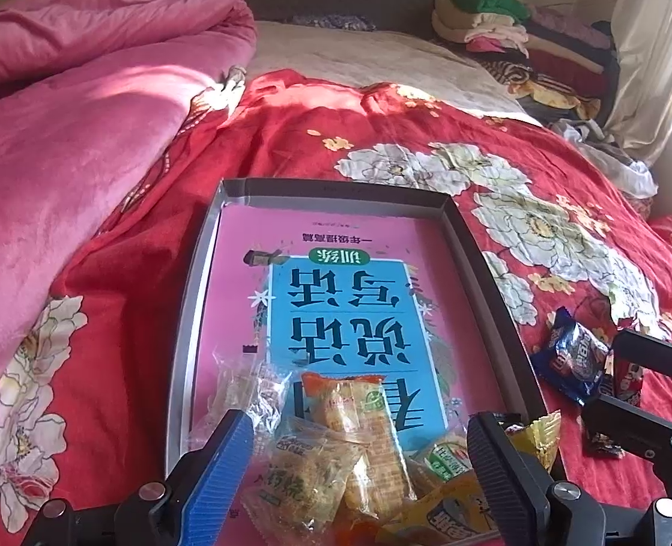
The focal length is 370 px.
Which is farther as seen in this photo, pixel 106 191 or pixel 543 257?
pixel 543 257

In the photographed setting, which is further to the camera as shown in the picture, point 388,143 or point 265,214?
point 388,143

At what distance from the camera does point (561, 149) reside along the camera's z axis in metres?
0.613

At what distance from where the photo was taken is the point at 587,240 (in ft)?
1.230

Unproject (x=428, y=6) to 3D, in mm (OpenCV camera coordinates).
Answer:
(454, -1464, 1587)

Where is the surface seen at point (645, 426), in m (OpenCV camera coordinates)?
(0.129, 0.060, 0.104)

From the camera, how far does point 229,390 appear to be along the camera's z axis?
182 mm

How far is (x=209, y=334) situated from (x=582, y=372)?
0.919 feet

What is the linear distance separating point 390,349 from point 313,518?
13.5cm

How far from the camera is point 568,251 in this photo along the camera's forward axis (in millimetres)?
364

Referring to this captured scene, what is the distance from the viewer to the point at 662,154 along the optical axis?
3.929 feet

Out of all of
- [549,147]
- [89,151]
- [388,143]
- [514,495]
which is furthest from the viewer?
[549,147]

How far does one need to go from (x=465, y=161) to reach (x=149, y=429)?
48.7cm

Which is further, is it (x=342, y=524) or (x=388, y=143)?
(x=388, y=143)

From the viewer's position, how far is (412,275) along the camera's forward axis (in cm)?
30.7

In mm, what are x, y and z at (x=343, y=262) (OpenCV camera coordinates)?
(6, -8, 307)

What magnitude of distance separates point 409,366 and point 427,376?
0.049ft

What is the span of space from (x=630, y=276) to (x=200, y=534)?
476 millimetres

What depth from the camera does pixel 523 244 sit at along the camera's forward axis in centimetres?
36.4

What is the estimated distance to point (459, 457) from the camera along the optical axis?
0.179 metres

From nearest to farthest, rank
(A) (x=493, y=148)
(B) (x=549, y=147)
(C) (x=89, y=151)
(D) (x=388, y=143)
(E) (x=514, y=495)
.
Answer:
(E) (x=514, y=495), (C) (x=89, y=151), (D) (x=388, y=143), (A) (x=493, y=148), (B) (x=549, y=147)

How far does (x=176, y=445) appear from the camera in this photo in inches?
6.66

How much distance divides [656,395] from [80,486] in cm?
47.4
